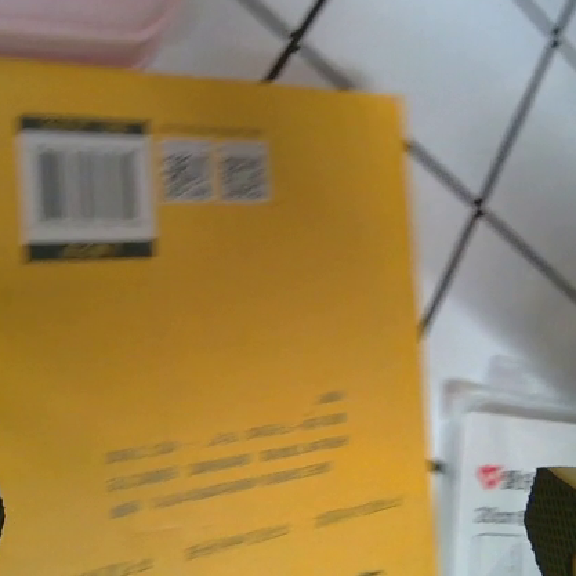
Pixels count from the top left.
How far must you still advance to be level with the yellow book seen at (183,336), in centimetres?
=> 6.3 centimetres
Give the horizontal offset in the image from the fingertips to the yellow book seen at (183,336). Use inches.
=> left 0.9 inches
